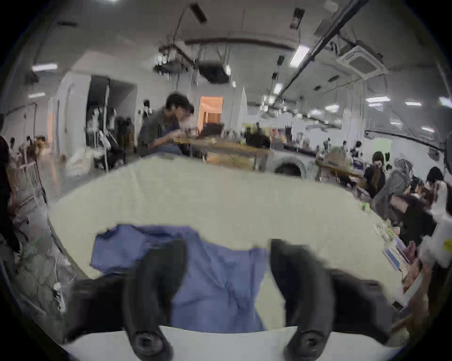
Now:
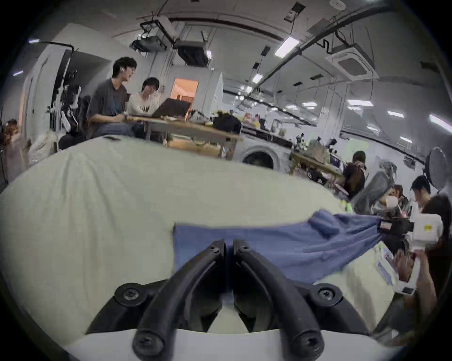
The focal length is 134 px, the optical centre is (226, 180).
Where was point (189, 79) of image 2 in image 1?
[214, 96]
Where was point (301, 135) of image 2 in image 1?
[328, 139]
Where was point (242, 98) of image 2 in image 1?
[266, 108]
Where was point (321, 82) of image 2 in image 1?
[339, 83]
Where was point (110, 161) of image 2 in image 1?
[174, 177]
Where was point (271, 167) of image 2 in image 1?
[299, 175]
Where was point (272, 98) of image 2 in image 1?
[295, 105]
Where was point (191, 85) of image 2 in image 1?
[216, 101]
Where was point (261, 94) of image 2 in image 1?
[284, 102]
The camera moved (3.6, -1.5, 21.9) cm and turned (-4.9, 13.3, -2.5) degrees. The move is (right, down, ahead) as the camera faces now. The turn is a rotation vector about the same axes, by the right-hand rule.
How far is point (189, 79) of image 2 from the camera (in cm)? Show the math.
Match in image 1: (214, 96)
Lens distortion: too large to triangulate
Estimated depth ≈ 466.0 cm
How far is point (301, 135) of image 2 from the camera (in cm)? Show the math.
Match in image 1: (328, 139)
Lens distortion: too large to triangulate
Estimated depth ≈ 576.0 cm
